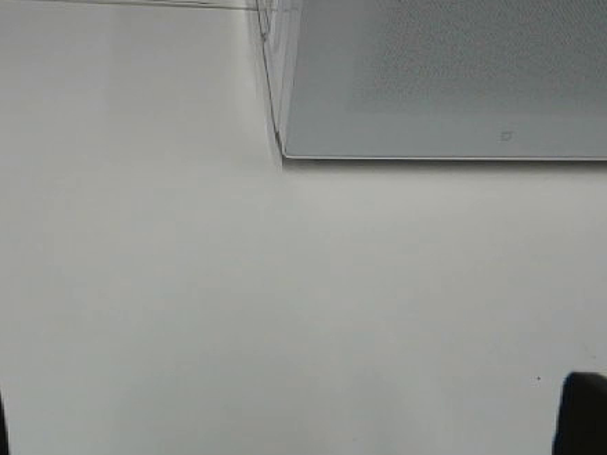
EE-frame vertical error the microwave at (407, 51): 3.2 cm up
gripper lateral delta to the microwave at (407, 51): 8.7 cm to the right
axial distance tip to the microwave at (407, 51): 36.8 cm
